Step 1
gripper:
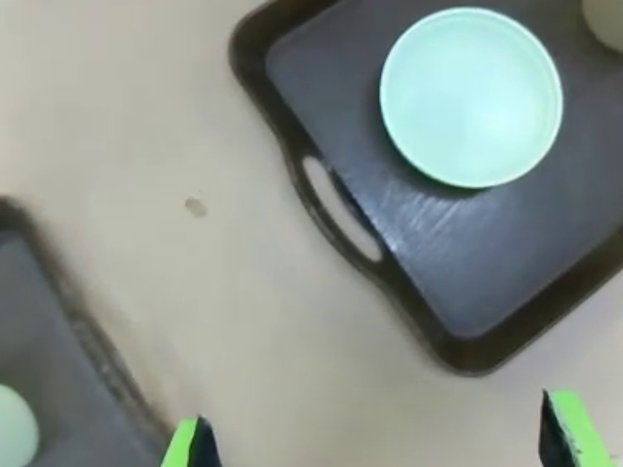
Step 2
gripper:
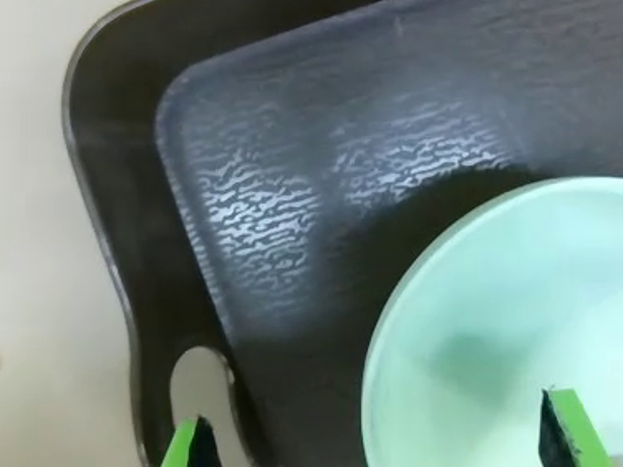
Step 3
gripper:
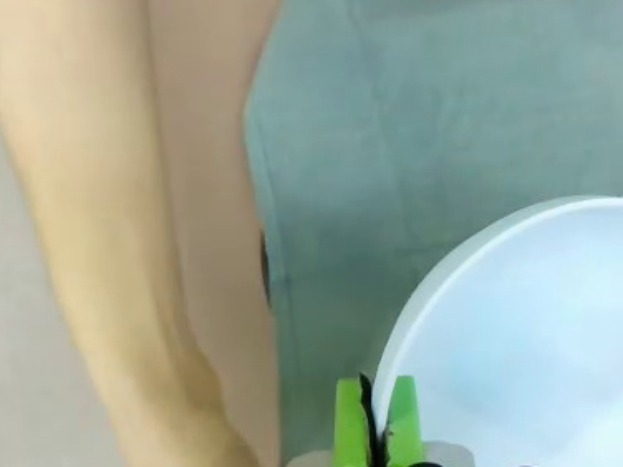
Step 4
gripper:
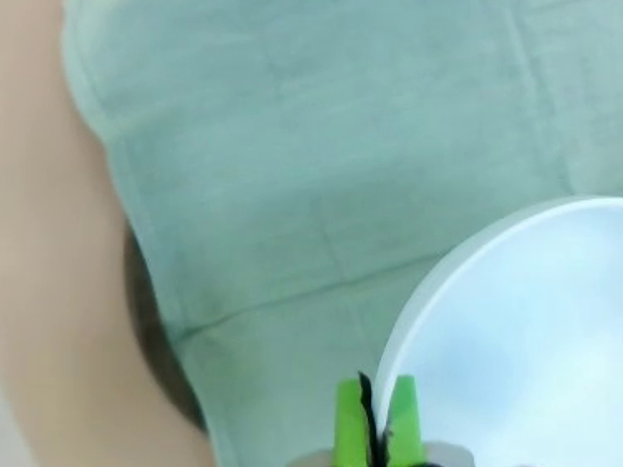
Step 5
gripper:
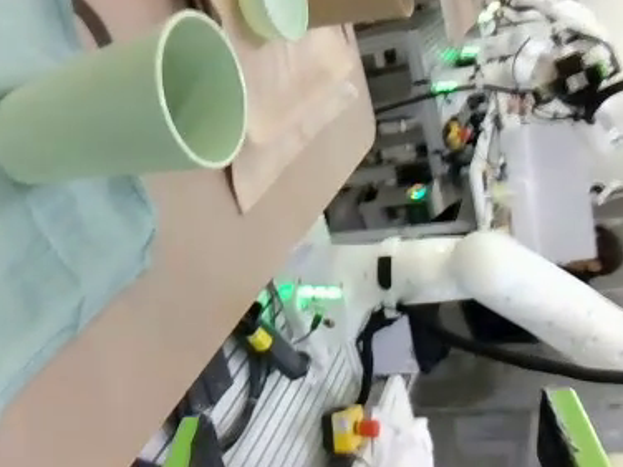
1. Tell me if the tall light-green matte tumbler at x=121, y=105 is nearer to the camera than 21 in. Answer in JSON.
{"estimate": true}
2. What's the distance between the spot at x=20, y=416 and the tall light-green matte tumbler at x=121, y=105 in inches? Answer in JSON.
{"estimate_in": 9.1}
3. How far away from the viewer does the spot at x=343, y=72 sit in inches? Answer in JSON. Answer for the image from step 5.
{"estimate_in": 35.9}
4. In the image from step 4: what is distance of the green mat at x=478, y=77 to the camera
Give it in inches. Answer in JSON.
{"estimate_in": 10.1}
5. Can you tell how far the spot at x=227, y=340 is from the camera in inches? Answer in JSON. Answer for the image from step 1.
{"estimate_in": 15.8}
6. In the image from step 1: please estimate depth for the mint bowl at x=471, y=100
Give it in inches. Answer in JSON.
{"estimate_in": 14.0}
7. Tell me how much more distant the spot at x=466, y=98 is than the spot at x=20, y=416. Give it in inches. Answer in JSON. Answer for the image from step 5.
{"estimate_in": 86.1}
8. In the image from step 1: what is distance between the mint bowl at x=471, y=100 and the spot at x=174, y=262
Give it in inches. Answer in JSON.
{"estimate_in": 8.8}
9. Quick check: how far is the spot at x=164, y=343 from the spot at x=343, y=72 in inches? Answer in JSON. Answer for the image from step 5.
{"estimate_in": 21.8}
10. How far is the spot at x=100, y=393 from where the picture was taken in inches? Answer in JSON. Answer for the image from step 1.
{"estimate_in": 15.5}
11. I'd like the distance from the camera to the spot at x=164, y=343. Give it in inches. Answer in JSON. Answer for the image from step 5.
{"estimate_in": 20.5}
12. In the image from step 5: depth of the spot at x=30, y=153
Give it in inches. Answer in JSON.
{"estimate_in": 13.5}
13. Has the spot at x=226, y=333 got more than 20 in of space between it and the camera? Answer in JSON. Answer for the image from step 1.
{"estimate": false}
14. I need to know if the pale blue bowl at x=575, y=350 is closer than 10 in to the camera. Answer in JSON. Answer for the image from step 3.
{"estimate": true}
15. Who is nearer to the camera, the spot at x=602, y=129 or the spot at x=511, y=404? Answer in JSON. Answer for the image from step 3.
{"estimate": "spot at x=511, y=404"}
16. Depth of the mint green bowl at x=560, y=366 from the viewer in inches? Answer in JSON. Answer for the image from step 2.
{"estimate_in": 6.6}
